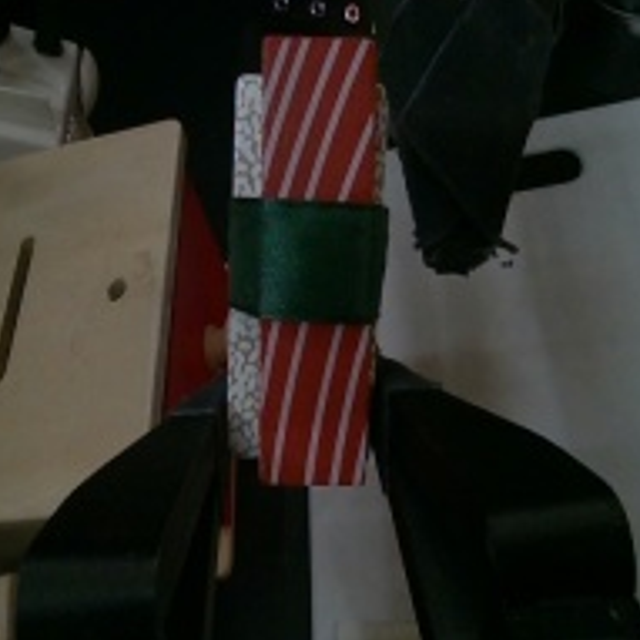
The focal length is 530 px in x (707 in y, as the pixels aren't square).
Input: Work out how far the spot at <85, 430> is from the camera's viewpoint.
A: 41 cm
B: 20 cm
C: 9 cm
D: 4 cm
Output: B
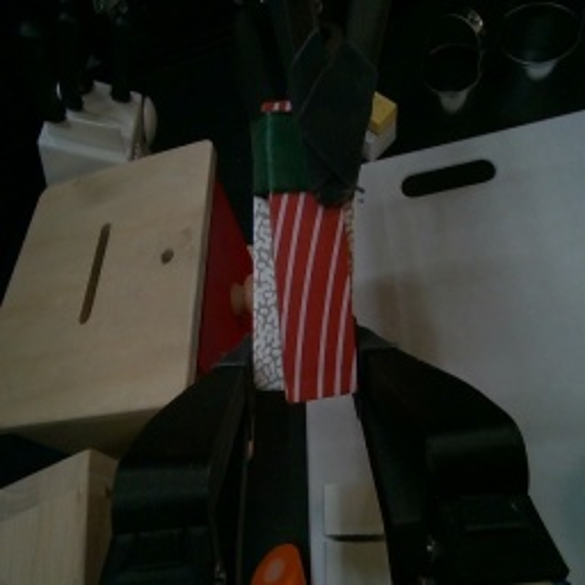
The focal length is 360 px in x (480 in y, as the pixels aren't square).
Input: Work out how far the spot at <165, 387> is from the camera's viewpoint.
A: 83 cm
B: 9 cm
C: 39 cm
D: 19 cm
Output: D
